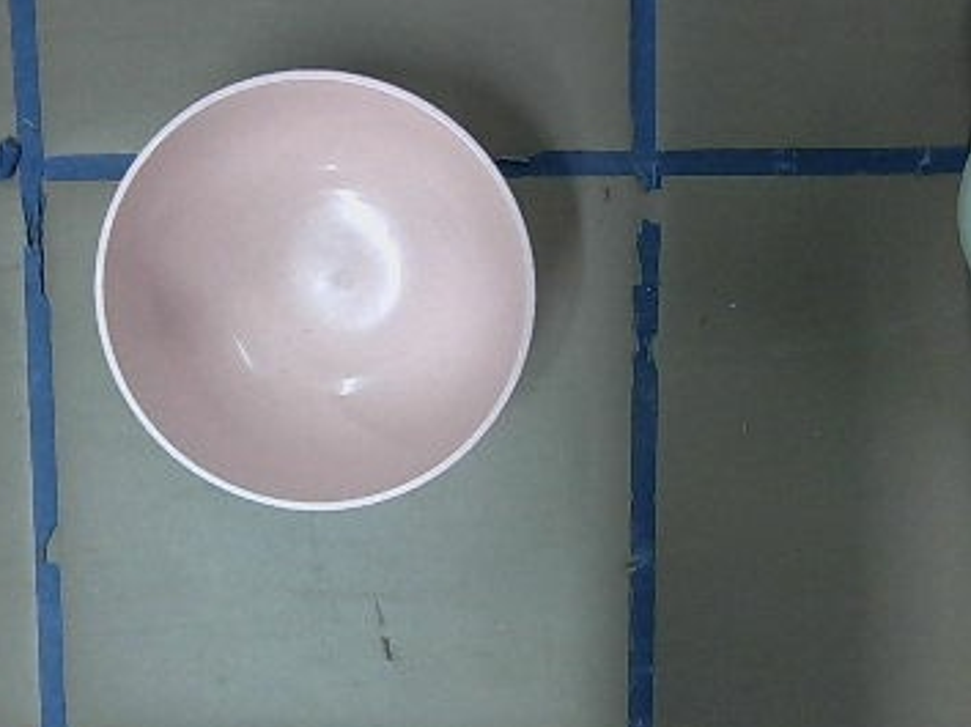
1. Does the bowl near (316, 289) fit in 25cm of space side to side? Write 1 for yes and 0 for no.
1
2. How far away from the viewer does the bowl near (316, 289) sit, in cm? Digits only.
49.0
